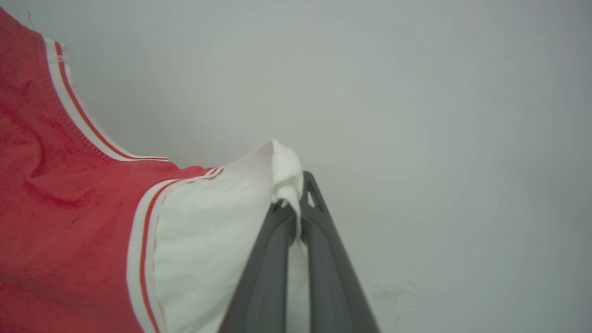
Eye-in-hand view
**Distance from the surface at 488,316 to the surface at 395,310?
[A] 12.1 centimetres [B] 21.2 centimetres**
[B]

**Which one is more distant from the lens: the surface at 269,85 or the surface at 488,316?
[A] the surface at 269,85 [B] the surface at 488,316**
[B]

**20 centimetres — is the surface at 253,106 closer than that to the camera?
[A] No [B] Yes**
[A]

